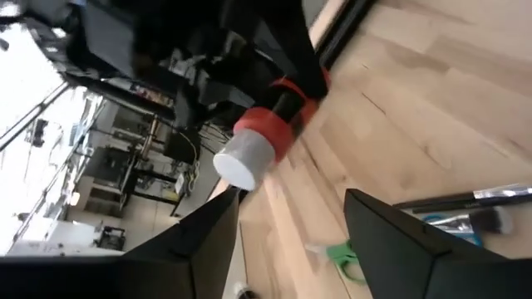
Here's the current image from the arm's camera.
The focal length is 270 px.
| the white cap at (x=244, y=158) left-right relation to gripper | left |
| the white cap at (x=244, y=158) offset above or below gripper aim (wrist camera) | up by 0.008 metres |
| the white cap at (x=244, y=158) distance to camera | 0.130 metres |
